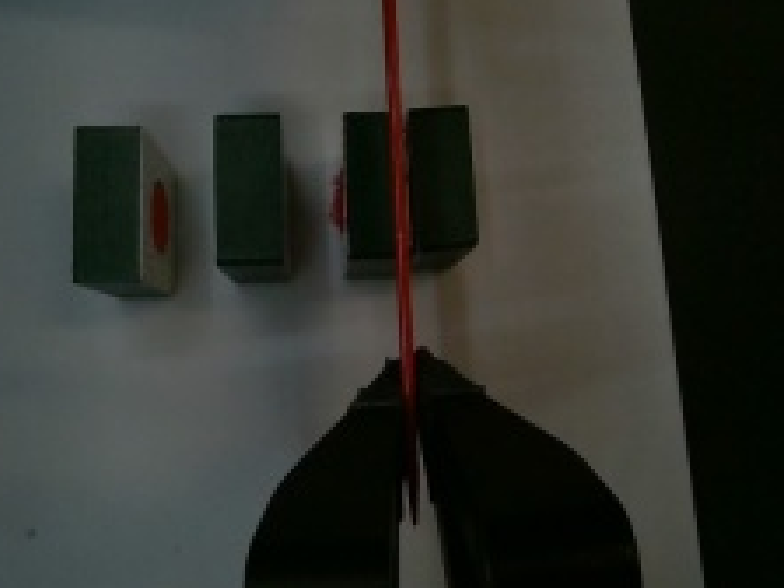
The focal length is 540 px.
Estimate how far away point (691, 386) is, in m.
0.20
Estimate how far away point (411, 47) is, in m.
0.21
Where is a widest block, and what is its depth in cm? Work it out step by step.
Pixel: (127, 215)
Opposite edges: (75, 211), (173, 211)
Apparent span = 173 - 75 = 98 px
Real span ≈ 3.1 cm
Distance = focal length × real span / apparent span = 540 × 3.1 / 98 = 17.1 cm
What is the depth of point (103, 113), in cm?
20.1
